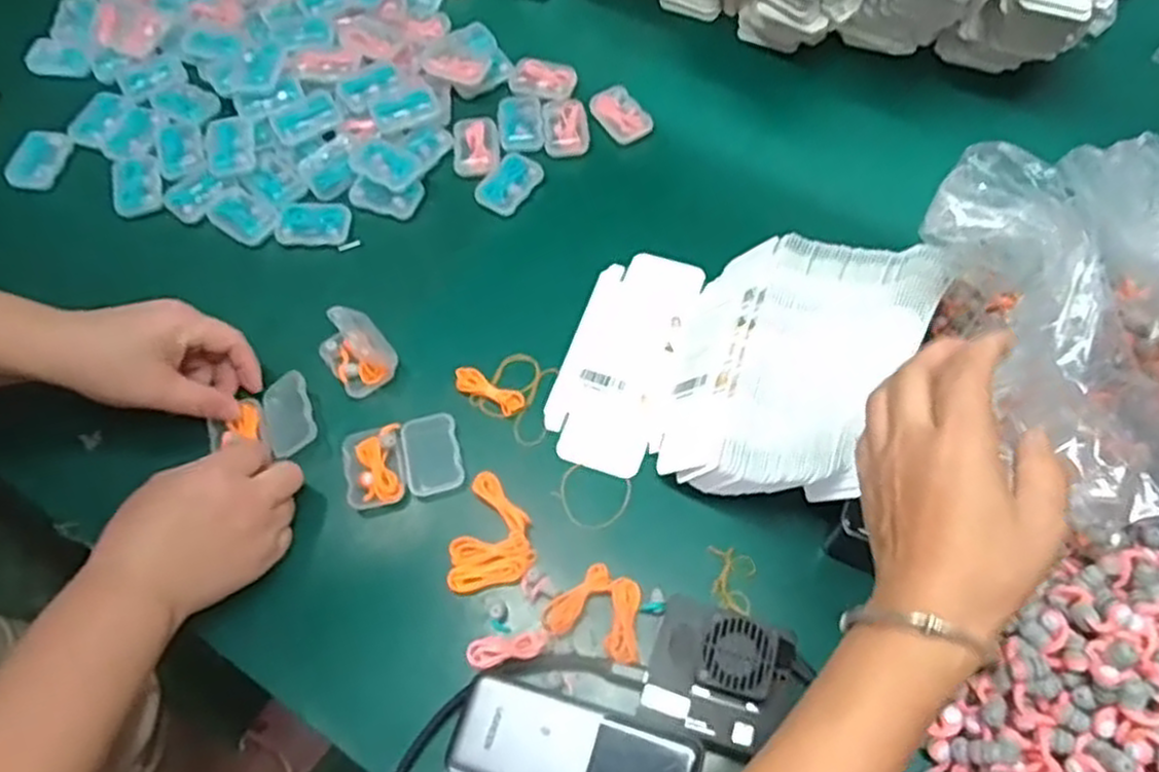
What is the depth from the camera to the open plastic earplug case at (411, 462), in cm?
53.7
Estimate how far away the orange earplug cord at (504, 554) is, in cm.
51.2
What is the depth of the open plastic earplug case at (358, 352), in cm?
56.2
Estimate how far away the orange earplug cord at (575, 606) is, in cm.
48.5
